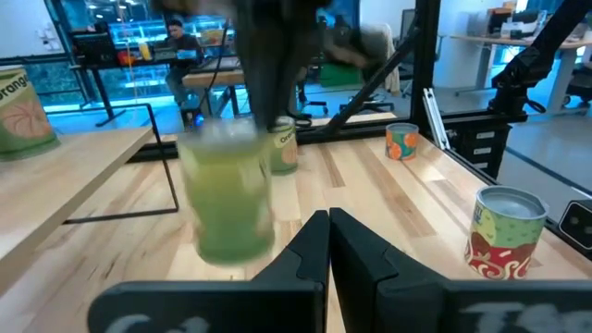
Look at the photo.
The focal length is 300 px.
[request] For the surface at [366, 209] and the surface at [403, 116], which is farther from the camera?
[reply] surface at [403, 116]
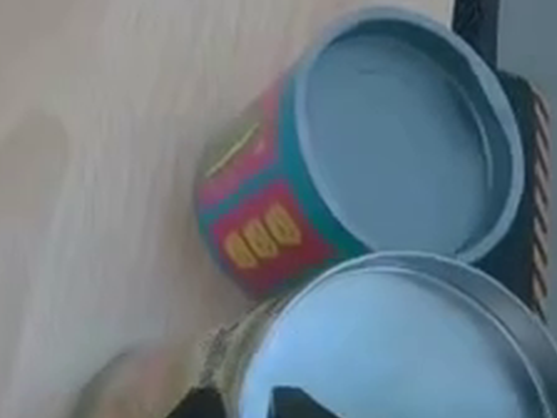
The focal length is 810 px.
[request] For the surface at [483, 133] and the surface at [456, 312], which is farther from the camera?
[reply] surface at [483, 133]
